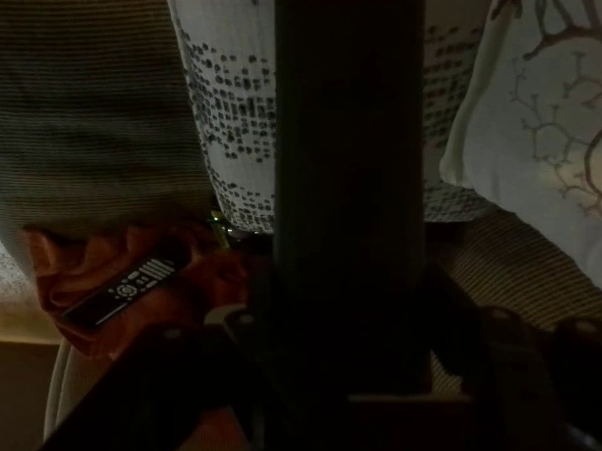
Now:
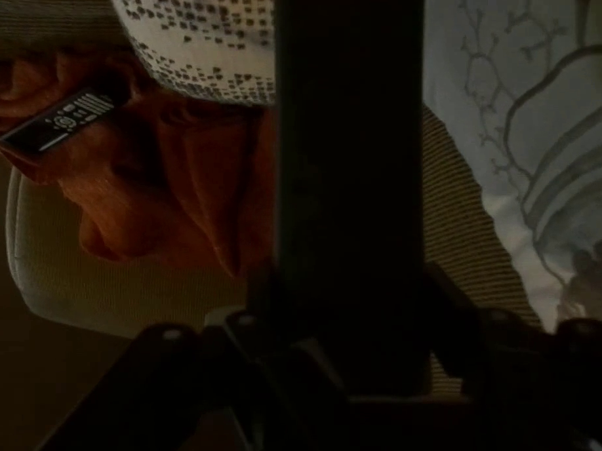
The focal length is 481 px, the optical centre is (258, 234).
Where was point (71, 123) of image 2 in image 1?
[132, 291]
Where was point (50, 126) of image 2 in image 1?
[112, 296]
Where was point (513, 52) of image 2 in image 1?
[575, 110]
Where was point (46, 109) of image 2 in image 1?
[112, 279]
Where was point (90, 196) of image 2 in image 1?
hidden
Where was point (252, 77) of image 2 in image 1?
hidden
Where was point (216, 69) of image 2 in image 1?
hidden
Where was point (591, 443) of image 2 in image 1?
on the gripper
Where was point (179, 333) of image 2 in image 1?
on the gripper
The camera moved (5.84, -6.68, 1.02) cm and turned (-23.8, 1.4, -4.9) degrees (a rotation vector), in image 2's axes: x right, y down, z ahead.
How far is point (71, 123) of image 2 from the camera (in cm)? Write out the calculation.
Match in image 1: (132, 291)
Lens distortion: small
Corrected for the turn = (132, 291) rotated by (23.8, -1.4, 4.9) degrees = (118, 74)
Parallax in y = 74 - 123 = -49 px
Pixels from centre = 74 - 234 = -160 px
Depth = (focal length × move down - pixels from centre × move ahead) / parallax = (481 × (-6.68) - (-160) × 1.02) / (-49) = (-3213.08 - (-163.2)) / (-49) = -3049.88 / (-49) = 62.2 cm
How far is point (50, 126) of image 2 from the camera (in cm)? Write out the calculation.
Match in image 1: (112, 296)
Lens distortion: small
Corrected for the turn = (112, 296) rotated by (23.8, -1.4, 4.9) degrees = (97, 78)
Parallax in y = 78 - 126 = -48 px
Pixels from centre = 78 - 234 = -156 px
Depth = (focal length × move down - pixels from centre × move ahead) / parallax = (481 × (-6.68) - (-156) × 1.02) / (-48) = (-3213.08 - (-159.12)) / (-48) = -3053.96 / (-48) = 63.6 cm
